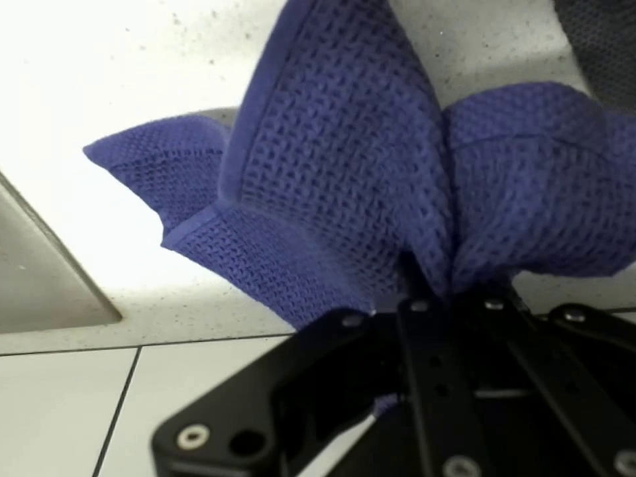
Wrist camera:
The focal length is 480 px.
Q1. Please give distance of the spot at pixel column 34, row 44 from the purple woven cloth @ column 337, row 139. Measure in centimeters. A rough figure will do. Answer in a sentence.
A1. A string stretched from the spot at pixel column 34, row 44 to the purple woven cloth @ column 337, row 139 would measure 16 centimetres.

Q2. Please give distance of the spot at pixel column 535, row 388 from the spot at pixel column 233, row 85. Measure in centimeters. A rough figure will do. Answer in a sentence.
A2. A string stretched from the spot at pixel column 535, row 388 to the spot at pixel column 233, row 85 would measure 19 centimetres.

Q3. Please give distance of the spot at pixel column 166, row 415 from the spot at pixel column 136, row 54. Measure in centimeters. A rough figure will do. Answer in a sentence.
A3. A string stretched from the spot at pixel column 166, row 415 to the spot at pixel column 136, row 54 would measure 26 centimetres.

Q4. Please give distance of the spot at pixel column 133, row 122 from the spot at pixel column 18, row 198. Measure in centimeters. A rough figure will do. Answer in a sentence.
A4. A string stretched from the spot at pixel column 133, row 122 to the spot at pixel column 18, row 198 would measure 10 centimetres.

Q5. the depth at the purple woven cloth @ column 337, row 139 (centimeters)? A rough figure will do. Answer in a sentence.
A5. In camera coordinates, the purple woven cloth @ column 337, row 139 has a depth of 14 centimetres.

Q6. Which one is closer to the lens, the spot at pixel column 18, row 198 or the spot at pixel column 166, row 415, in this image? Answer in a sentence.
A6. Weighing the spot at pixel column 18, row 198 against the spot at pixel column 166, row 415 for camera distance, the nearer is the spot at pixel column 18, row 198.

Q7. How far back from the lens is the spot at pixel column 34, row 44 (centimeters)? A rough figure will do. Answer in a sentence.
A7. From the lens, the spot at pixel column 34, row 44 is about 22 centimetres away.

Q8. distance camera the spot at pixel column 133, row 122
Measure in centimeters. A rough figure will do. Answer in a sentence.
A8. From where the picture was taken, the spot at pixel column 133, row 122 is about 24 centimetres away.

